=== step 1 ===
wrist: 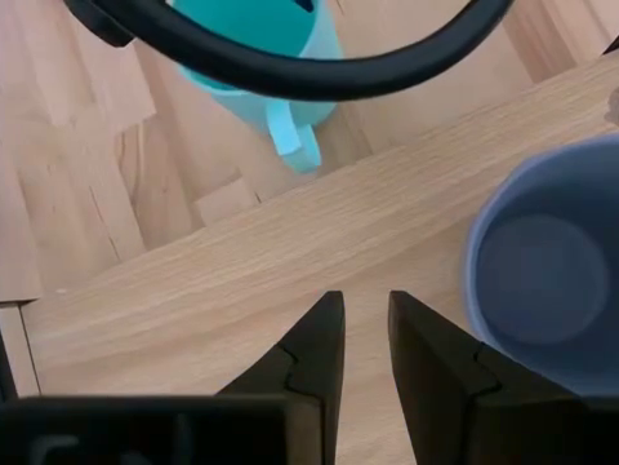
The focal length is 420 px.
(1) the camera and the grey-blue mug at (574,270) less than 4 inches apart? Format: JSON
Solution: {"answer": false}
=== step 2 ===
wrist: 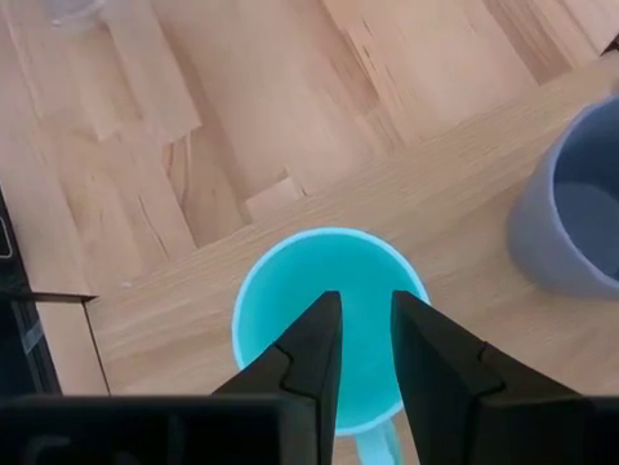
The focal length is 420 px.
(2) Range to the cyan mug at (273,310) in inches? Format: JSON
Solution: {"answer_in": 8.2}
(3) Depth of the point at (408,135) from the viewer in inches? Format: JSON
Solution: {"answer_in": 12.7}
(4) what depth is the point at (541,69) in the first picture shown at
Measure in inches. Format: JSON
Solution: {"answer_in": 10.2}
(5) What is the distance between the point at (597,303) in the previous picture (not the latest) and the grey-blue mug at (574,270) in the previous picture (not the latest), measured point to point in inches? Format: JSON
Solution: {"answer_in": 0.7}
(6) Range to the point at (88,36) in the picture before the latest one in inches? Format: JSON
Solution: {"answer_in": 14.0}
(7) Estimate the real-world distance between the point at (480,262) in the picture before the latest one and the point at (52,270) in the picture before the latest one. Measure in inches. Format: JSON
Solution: {"answer_in": 12.7}
